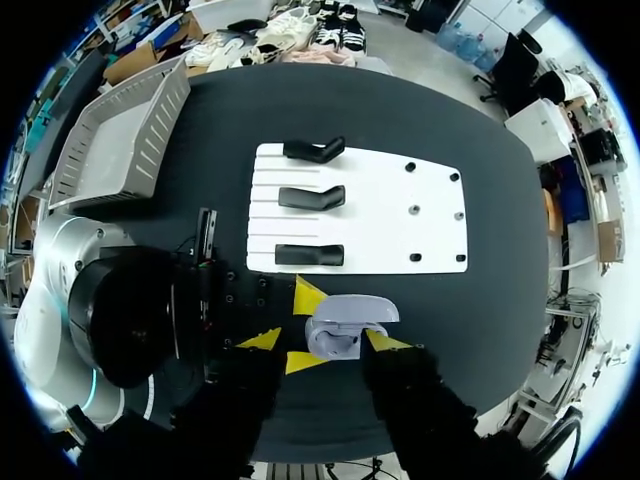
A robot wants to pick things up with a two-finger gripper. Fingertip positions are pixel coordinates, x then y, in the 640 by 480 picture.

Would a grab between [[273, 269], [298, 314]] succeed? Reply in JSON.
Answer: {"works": false, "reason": "finger_hits_object"}

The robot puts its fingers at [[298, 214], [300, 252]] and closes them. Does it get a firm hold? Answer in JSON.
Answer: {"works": false, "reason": "finger_hits_object"}

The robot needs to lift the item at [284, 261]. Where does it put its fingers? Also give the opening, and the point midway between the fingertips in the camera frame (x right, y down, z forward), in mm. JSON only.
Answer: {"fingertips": [[308, 236], [308, 274]], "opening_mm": 42, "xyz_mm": [-17, 5, 229]}

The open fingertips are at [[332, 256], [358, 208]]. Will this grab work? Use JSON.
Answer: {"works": false, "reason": "misses"}

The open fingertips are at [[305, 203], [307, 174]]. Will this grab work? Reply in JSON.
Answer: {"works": false, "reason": "finger_hits_object"}

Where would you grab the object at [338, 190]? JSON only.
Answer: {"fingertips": [[309, 220], [310, 185]]}

